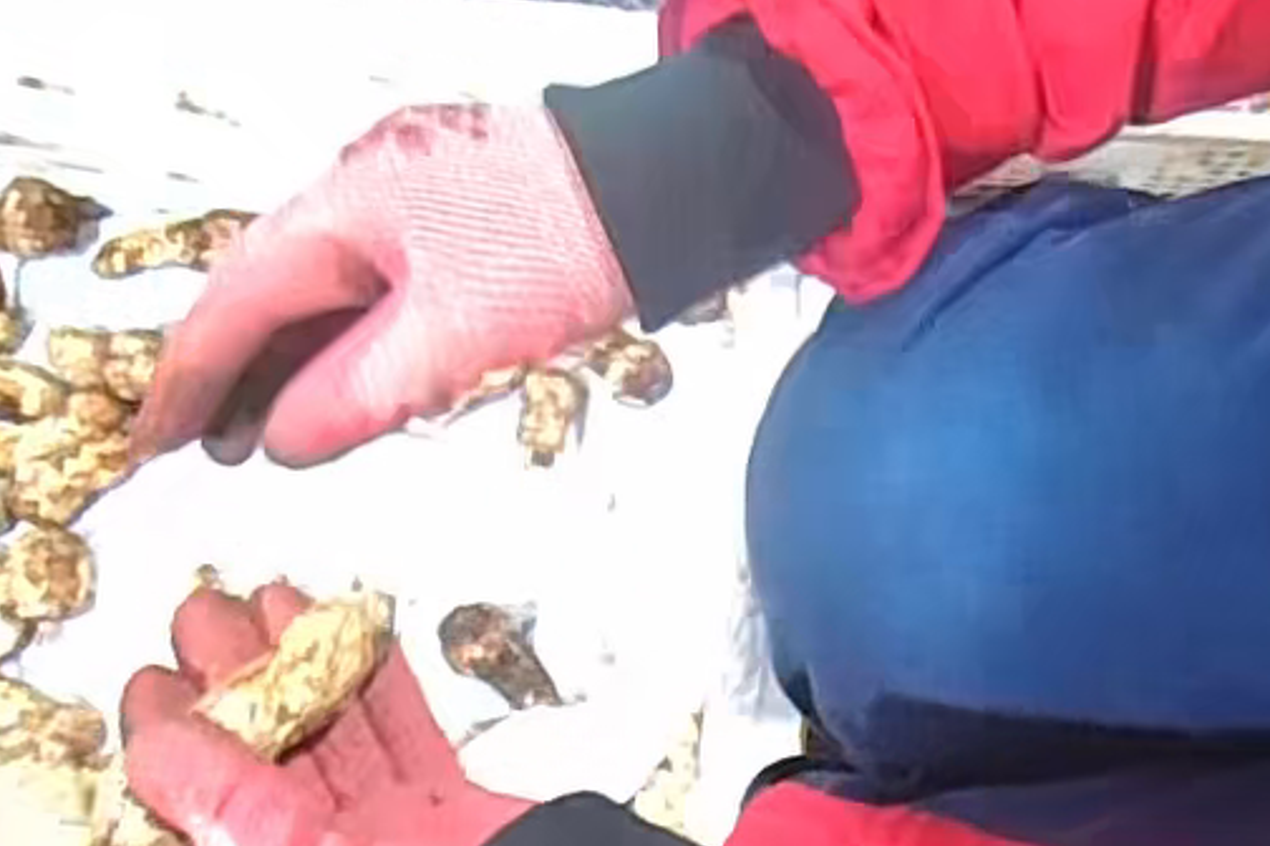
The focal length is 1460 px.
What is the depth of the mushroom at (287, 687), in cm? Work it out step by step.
Opposite edges: (236, 740), (387, 599)
Actual span ≈ 4.9 cm
Span in the image = √((387 − 236)² + (740 − 599)²) = 207 px
Distance = focal length × actual span ÷ span in the image = 1460 × 4.9 ÷ 207 = 34.6 cm
